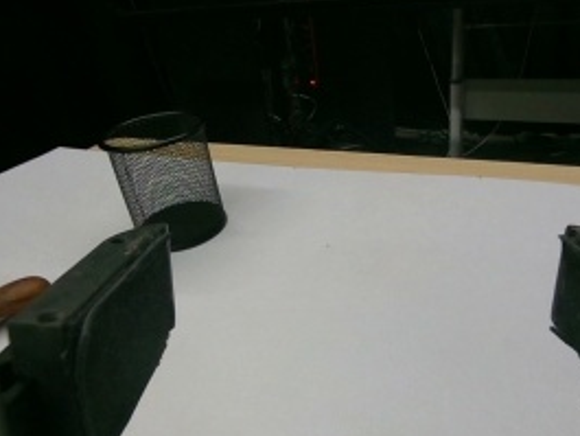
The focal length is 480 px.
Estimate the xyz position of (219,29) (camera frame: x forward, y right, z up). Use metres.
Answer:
(1.587, -0.228, 0.622)

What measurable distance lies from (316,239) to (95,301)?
1.089 ft

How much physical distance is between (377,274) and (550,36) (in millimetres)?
1669

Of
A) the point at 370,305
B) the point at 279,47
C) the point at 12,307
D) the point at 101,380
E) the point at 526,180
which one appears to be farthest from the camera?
the point at 279,47

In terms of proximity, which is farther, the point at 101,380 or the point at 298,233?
the point at 298,233

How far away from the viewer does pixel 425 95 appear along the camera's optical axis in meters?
2.03

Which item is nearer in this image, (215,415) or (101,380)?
(101,380)

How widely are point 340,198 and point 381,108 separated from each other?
1.52 m

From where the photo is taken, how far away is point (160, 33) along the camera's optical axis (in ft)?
5.23

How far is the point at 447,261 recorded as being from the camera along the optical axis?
1.123ft

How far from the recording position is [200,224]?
16.35 inches

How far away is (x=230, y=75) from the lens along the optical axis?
1663mm

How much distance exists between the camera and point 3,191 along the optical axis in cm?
59.8

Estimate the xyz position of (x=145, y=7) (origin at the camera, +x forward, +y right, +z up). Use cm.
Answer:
(151.3, -44.7, 65.7)

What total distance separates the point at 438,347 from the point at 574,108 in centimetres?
150.5

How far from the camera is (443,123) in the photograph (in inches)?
81.02

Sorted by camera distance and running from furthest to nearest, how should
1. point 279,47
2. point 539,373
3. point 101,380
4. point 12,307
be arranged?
point 279,47 > point 12,307 > point 539,373 > point 101,380

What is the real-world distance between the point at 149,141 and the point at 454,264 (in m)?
0.27

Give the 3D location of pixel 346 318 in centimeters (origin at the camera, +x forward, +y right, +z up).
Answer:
(30.8, 3.8, -6.5)

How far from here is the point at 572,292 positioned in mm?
90

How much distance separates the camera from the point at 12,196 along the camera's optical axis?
580mm

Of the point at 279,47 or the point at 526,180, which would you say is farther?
the point at 279,47

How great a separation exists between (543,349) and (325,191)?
0.846 ft
